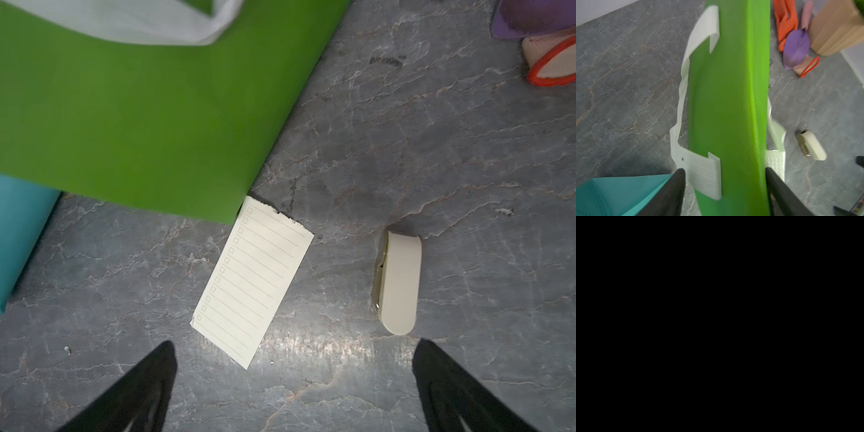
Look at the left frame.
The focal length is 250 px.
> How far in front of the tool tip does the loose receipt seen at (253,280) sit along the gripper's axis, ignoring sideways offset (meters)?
0.119
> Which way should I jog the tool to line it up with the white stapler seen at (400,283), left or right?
right
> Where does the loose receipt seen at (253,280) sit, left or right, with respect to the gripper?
left
